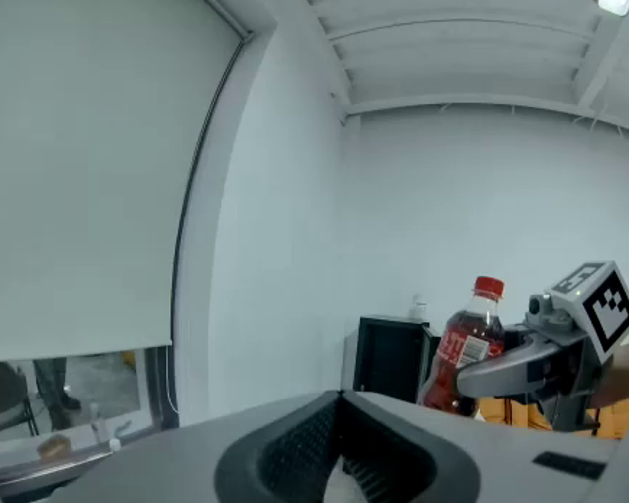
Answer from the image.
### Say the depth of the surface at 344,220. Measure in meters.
1.70

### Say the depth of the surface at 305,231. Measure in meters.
1.31

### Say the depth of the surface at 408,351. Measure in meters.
1.09

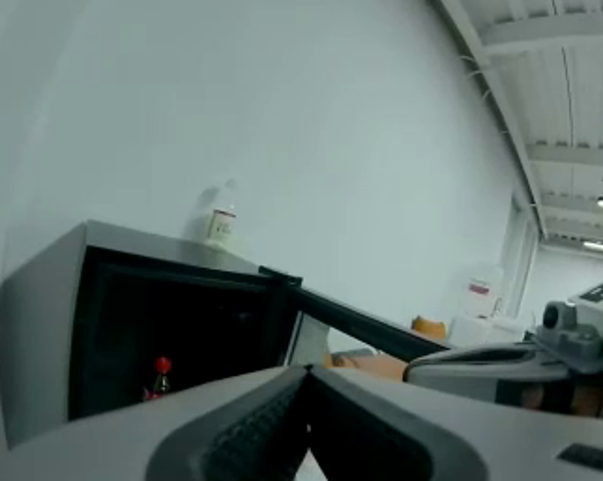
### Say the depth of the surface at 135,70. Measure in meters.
0.60

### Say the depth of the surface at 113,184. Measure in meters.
0.64

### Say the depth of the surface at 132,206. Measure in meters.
0.68

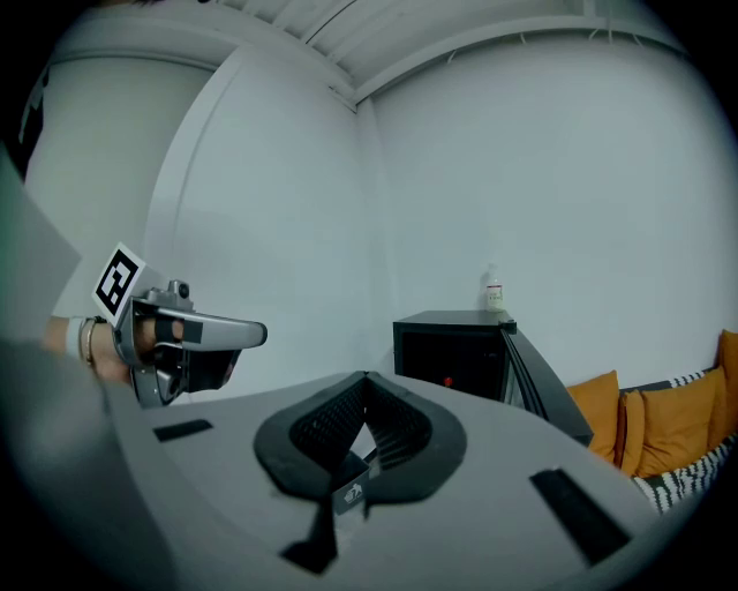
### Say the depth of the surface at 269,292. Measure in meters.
0.59

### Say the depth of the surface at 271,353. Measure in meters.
0.58

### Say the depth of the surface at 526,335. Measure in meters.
0.61

